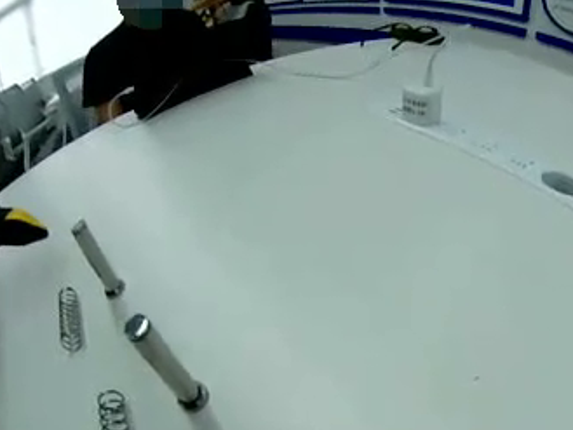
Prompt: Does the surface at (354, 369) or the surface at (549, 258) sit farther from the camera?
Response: The surface at (549, 258)

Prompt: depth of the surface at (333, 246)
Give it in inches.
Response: 9.1 inches

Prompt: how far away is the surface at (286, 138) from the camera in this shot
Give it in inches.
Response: 15.2 inches

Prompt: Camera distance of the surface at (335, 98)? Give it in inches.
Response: 19.0 inches

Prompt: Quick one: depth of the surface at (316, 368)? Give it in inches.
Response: 6.4 inches

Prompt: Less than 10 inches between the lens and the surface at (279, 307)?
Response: Yep

